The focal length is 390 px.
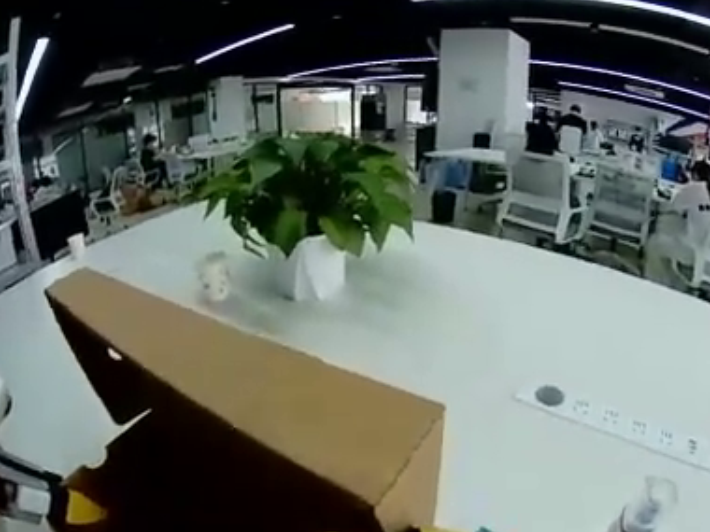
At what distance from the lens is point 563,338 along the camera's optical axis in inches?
22.08

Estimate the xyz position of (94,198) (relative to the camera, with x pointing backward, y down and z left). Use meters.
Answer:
(-4.189, -1.013, 3.314)

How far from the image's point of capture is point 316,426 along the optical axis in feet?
0.316

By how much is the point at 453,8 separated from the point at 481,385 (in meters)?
5.361

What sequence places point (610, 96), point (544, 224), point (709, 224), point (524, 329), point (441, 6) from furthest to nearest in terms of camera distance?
point (610, 96) → point (441, 6) → point (544, 224) → point (709, 224) → point (524, 329)

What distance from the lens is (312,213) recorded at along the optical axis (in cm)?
61.6

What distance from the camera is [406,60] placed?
18.414ft

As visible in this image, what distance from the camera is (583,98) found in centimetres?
548.5

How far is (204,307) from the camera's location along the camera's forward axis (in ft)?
2.369

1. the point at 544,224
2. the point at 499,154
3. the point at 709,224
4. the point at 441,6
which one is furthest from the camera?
the point at 441,6

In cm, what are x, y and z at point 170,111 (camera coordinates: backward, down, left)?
(-572.9, -269.8, 307.9)

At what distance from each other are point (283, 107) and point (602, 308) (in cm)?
651.1

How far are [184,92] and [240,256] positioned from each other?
6247 millimetres

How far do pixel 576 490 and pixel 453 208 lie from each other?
376.1 centimetres

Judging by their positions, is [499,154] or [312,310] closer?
[312,310]

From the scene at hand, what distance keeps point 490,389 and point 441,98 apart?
528.7 cm

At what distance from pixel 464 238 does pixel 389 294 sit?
1.338 feet

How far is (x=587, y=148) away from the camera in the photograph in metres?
4.658

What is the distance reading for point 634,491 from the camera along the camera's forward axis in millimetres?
278

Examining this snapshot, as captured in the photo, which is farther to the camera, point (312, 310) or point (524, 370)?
point (312, 310)

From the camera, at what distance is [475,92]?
4752mm

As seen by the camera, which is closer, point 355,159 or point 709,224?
point 355,159

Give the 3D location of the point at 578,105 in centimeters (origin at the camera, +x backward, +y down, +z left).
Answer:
(-555.6, -294.1, -362.3)
